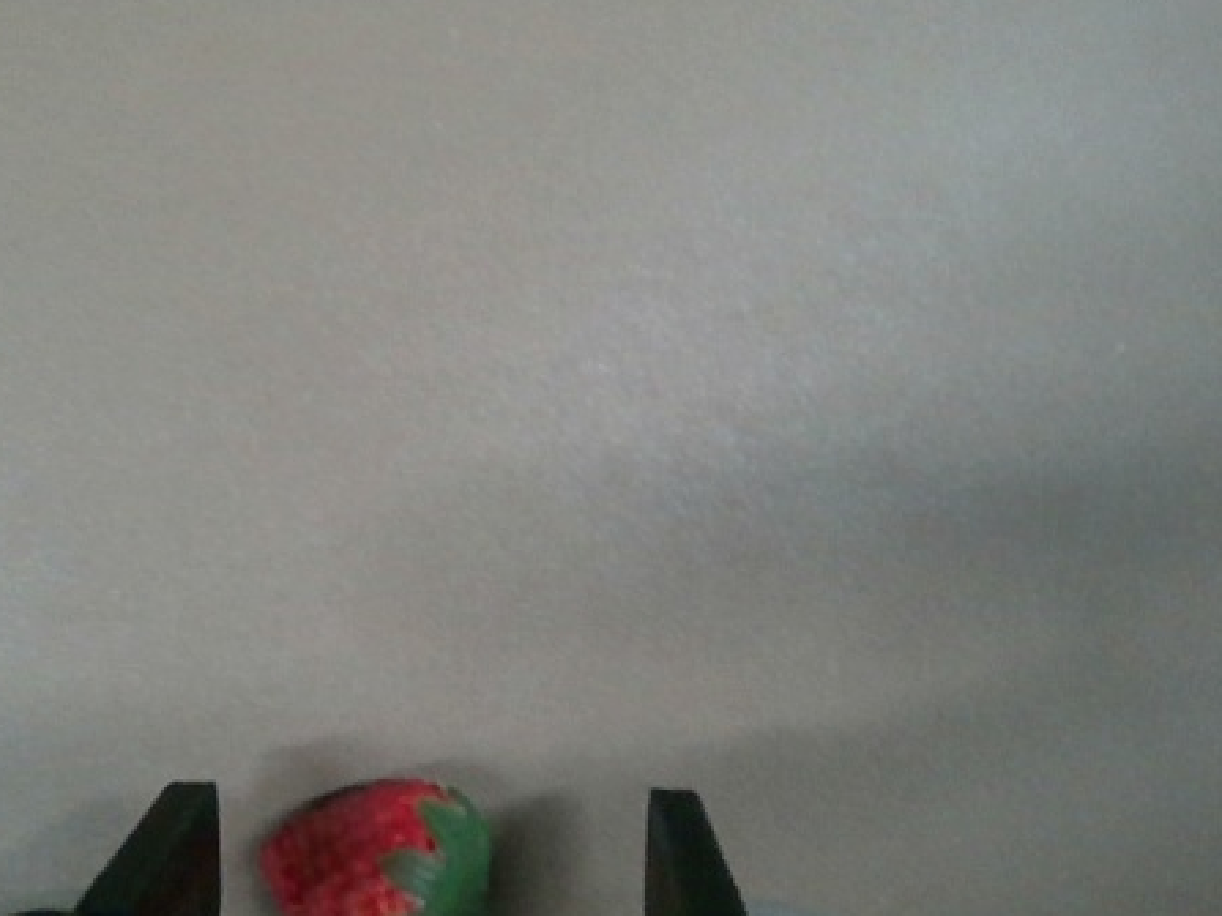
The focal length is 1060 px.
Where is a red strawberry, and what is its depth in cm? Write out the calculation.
Pixel: (375, 884)
Edge pixels: (269, 891), (487, 891)
Size in pixels = 487 - 269 = 218 px
Physical size: about 3.4 cm
Distance = focal length * physical size / size in pixels = 1060 * 3.4 / 218 = 16.5 cm
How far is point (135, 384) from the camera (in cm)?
17.9
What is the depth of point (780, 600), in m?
0.191
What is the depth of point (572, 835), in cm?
18.1
